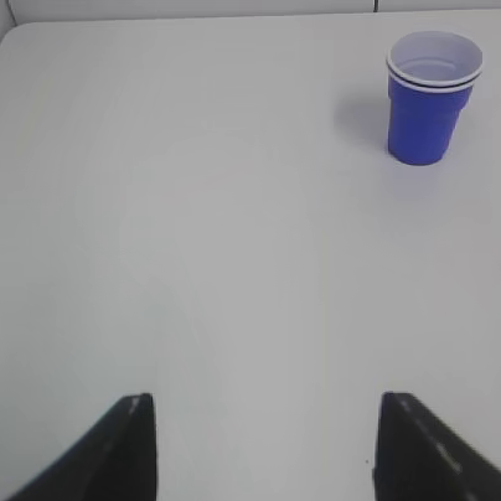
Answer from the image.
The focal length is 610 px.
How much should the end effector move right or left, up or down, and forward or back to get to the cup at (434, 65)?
right by 14.0 centimeters, up by 5.5 centimeters and forward by 42.4 centimeters

